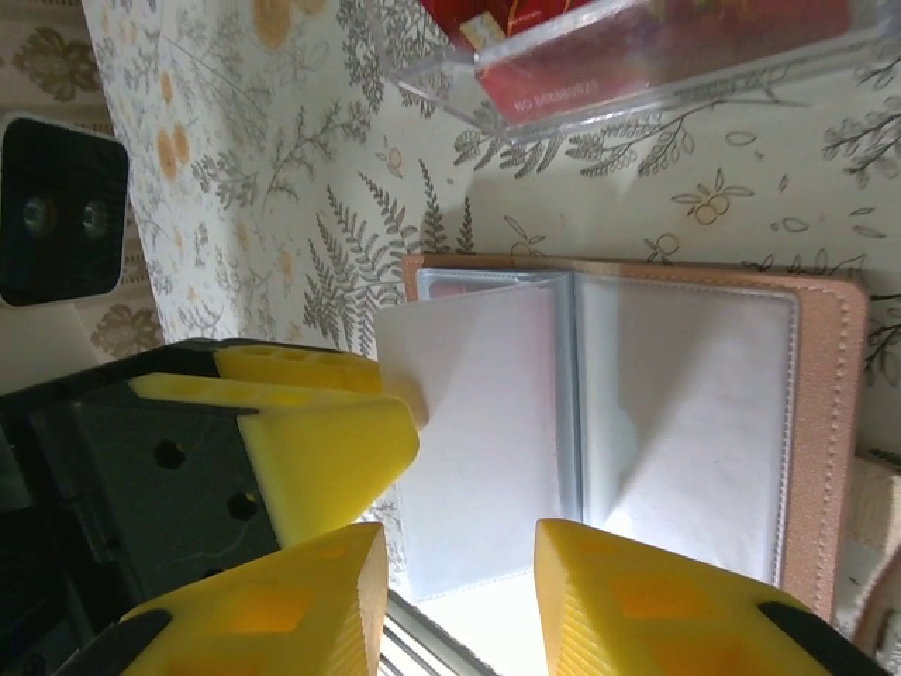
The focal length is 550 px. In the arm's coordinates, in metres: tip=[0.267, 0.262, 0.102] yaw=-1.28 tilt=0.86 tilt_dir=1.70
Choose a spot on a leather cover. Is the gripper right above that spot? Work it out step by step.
Leather cover: pixel (831, 303)
Where the gripper would land: (684, 410)
Gap right in the image ≈ 0.027 m
Gap up in the image ≈ 0.033 m
Image right, in the arm's axes = (cos(yaw), sin(yaw)) = (cos(-1.28), sin(-1.28)) = (0.287, -0.958)
Image up, in the arm's axes = (-sin(yaw), cos(yaw)) = (0.958, 0.287)
Move = gap right × image right + gap up × image up = 0.027 × (0.287, -0.958) + 0.033 × (0.958, 0.287) = (0.039, -0.016) m
Target = tip + move = (0.267, 0.262) + (0.039, -0.016) = (0.306, 0.246) m
Length of the move = √(0.039² + (-0.016)²) = 0.042 m
Lined up (within 0.02 m)? 0.042 ≥ 0.02, so no
